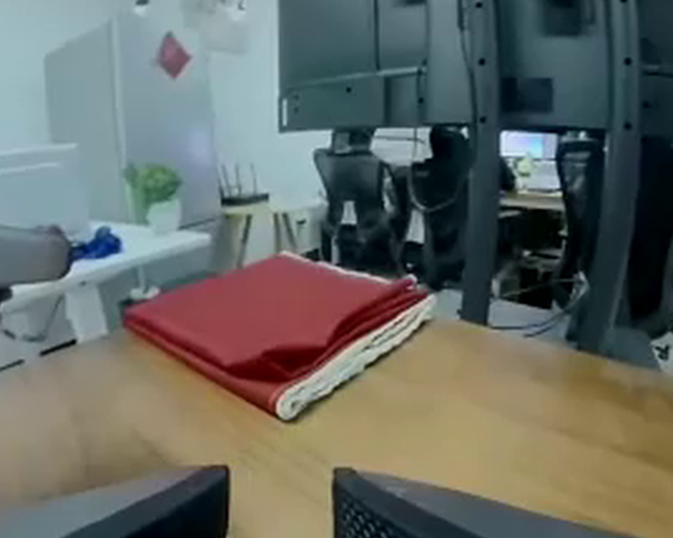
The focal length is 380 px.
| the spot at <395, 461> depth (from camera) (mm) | 251 |
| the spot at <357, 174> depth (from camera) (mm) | 2579 |
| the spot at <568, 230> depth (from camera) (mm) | 1471 |
